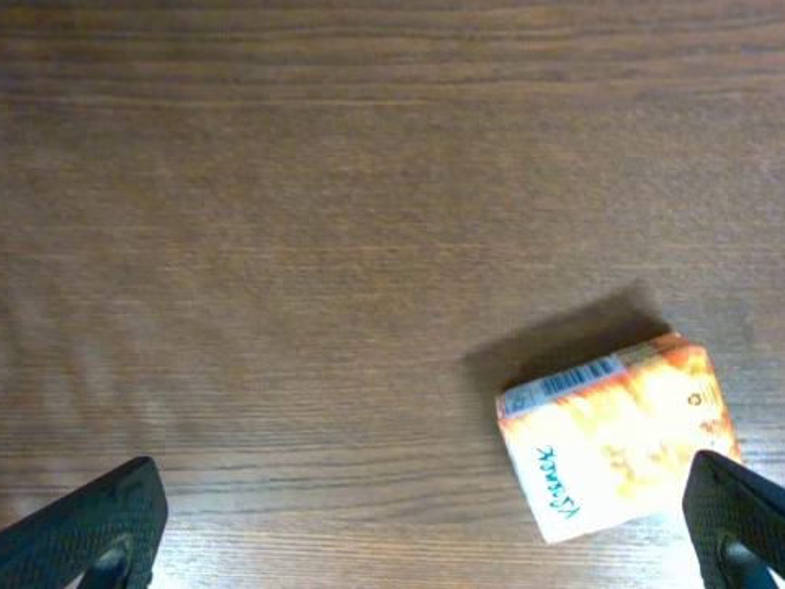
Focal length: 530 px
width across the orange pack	0.08 m
